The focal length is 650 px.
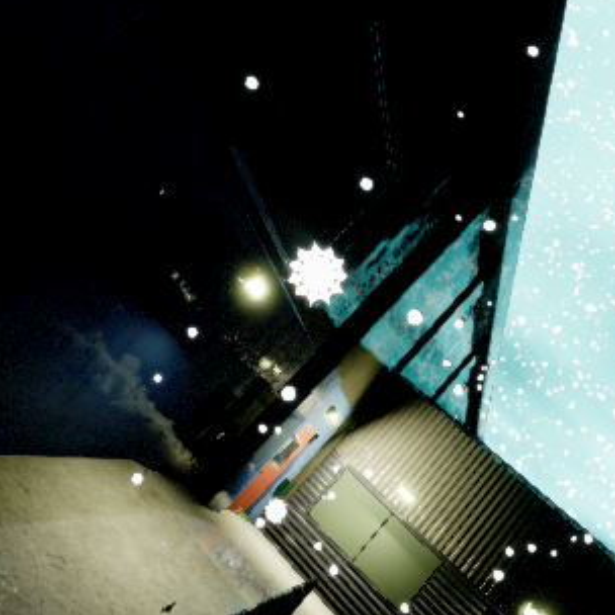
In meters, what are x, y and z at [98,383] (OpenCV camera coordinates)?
(-2.65, 0.93, 8.51)

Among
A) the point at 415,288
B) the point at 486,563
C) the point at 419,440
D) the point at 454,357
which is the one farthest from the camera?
the point at 454,357

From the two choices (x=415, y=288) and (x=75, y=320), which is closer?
(x=75, y=320)

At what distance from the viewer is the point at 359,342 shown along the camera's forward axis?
43.4 ft

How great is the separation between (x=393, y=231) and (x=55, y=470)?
7.07m

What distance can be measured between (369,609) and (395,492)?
98.9 inches

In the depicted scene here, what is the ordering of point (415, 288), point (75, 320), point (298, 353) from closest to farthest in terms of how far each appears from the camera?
point (75, 320) → point (298, 353) → point (415, 288)

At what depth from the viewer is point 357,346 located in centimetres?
1330

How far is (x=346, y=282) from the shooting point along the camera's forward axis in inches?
481

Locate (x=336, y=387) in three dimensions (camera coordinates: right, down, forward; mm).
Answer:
(680, 1714, 14606)

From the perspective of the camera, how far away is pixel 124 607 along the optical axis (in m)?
7.32

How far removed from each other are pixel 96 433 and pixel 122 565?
1.95 metres

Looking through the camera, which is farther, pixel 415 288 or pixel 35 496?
pixel 415 288

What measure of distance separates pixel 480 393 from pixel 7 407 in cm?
2132

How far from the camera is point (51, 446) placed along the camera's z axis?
8.64 meters

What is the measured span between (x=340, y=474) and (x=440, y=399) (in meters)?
7.48

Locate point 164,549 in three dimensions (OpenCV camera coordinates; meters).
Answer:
(-1.84, 3.10, 8.92)

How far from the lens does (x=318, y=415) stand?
48.8 ft

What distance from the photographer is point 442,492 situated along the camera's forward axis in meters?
15.8

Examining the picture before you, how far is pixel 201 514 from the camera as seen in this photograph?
38.2 feet

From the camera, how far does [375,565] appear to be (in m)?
15.6

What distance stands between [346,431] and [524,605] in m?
5.30

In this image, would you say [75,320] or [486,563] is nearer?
[75,320]
